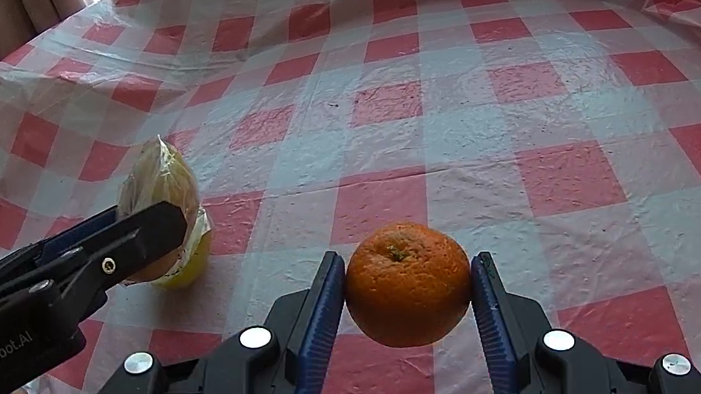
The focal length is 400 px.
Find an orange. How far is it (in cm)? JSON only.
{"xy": [406, 284], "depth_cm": 10.7}
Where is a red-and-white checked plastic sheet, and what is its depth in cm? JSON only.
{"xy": [575, 74], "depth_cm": 29.8}
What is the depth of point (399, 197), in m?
0.24
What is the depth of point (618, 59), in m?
0.30
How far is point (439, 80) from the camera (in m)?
0.33
